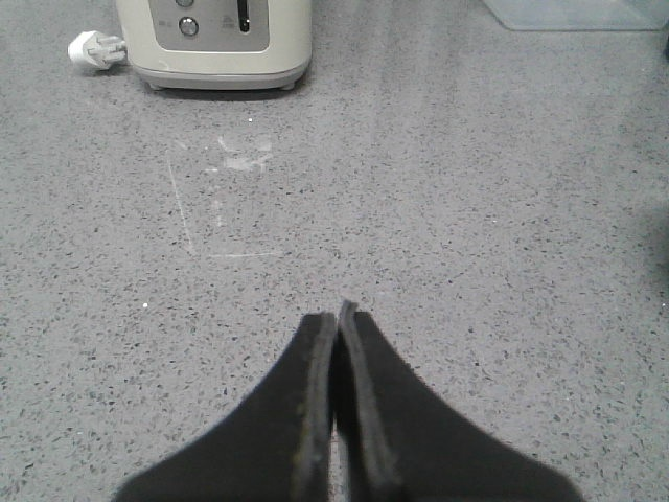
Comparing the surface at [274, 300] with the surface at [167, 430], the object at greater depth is the surface at [274, 300].
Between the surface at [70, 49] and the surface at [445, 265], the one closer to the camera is the surface at [445, 265].
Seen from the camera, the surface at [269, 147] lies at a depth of 38 centimeters.
